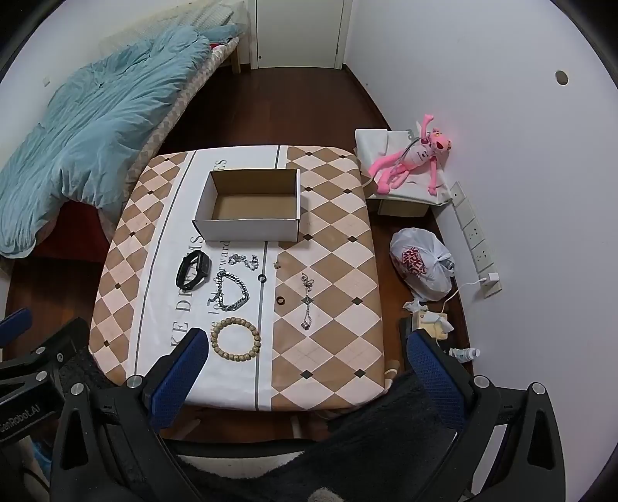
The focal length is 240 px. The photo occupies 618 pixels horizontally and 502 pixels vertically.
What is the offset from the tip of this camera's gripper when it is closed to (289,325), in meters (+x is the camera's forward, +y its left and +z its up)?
(0.239, 0.029, -0.064)

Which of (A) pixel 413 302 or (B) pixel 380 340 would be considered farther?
(A) pixel 413 302

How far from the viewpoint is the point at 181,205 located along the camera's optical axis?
45.7 centimetres

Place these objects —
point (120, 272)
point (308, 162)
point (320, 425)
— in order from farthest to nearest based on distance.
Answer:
1. point (320, 425)
2. point (308, 162)
3. point (120, 272)

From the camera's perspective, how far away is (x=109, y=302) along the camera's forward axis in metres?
0.351

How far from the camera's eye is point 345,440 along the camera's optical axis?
0.901 ft

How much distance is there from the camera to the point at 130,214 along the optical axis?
0.441 meters

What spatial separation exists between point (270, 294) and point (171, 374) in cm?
31.7

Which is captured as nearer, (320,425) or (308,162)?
(308,162)

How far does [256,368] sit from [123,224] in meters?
0.440

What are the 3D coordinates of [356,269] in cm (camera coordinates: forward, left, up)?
(41.7, -8.7, -1.3)

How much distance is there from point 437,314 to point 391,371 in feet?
1.620

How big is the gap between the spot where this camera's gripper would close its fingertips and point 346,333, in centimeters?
25.8

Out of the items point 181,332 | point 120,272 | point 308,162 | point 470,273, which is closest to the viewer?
point 181,332

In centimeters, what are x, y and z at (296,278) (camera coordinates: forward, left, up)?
(40.3, 1.9, -2.9)

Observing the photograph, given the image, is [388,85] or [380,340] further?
[388,85]

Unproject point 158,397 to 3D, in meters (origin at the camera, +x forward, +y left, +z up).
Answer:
(0.061, 0.051, -0.047)

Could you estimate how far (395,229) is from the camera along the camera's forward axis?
3.240 feet

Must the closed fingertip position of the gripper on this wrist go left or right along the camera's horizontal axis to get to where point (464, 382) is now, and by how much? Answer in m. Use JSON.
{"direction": "right", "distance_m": 0.055}

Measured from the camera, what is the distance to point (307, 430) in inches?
23.28

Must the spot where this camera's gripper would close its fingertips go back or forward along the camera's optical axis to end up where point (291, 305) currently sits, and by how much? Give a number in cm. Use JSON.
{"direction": "forward", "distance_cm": 25.4}

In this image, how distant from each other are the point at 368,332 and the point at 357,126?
1.428 metres

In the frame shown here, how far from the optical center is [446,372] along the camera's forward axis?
0.071m

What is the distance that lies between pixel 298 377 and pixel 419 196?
31.87 inches

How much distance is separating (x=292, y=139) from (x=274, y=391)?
1297 millimetres

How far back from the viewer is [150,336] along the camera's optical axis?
33.7 centimetres

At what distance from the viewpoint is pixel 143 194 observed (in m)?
0.467
